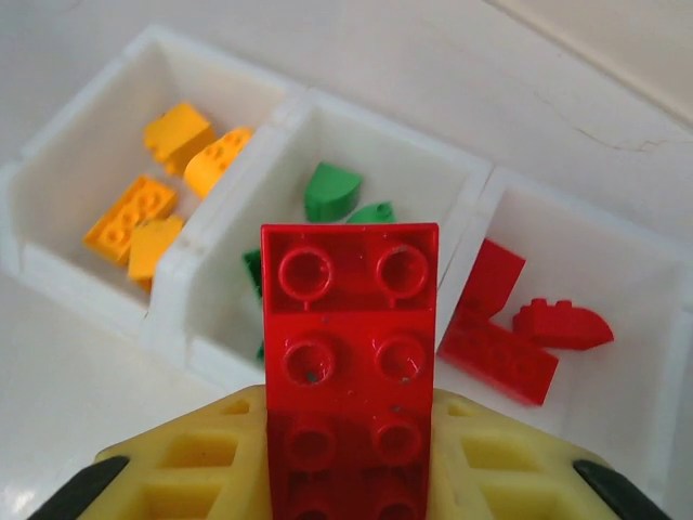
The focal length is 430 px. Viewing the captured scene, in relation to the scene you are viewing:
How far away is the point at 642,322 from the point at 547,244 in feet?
0.21

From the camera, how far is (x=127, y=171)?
30.7 cm

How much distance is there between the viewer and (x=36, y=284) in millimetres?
258

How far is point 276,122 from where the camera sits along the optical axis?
250mm

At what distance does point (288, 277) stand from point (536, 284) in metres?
0.25

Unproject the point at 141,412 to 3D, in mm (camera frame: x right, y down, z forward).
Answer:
(-124, 93, 258)

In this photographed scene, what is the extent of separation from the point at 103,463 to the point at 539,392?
238 millimetres

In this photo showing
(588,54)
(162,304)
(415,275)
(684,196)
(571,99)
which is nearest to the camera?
(415,275)

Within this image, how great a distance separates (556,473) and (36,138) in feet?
0.97

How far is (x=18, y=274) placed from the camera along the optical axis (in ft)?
0.85

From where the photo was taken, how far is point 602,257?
9.50 inches

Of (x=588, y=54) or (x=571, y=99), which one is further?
(x=588, y=54)

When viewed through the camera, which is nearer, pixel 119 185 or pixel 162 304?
pixel 162 304

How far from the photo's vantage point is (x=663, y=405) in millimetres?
193

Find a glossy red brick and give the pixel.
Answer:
(350, 314)

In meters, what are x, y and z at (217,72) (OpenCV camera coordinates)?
(-0.083, -0.122, 0.274)

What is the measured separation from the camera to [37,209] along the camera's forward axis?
259mm

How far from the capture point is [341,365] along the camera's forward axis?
0.07 metres
